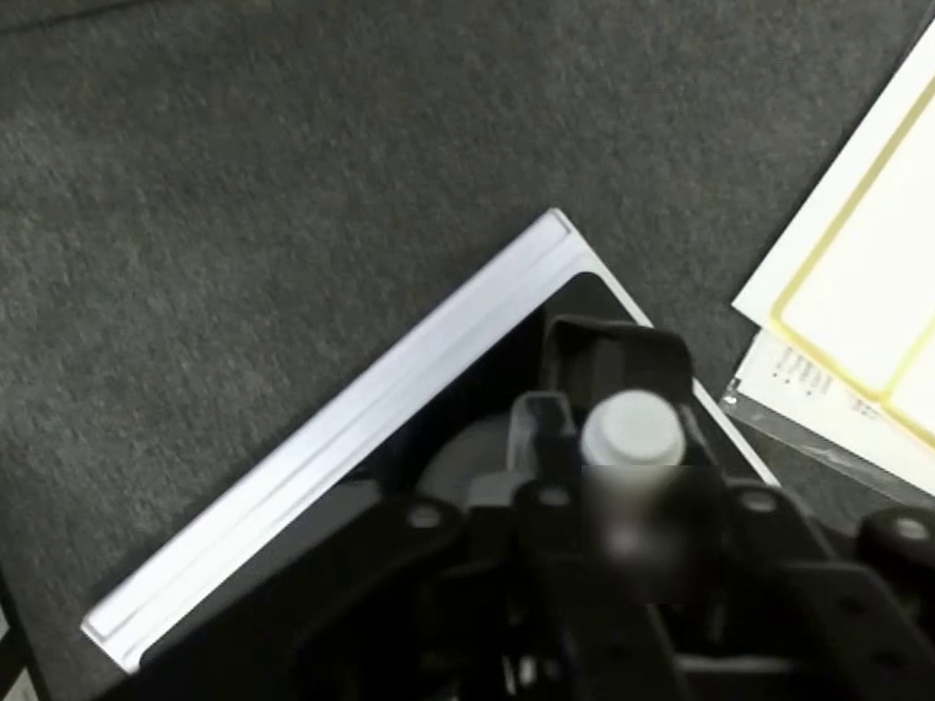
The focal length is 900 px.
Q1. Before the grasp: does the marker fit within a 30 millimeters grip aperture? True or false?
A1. True

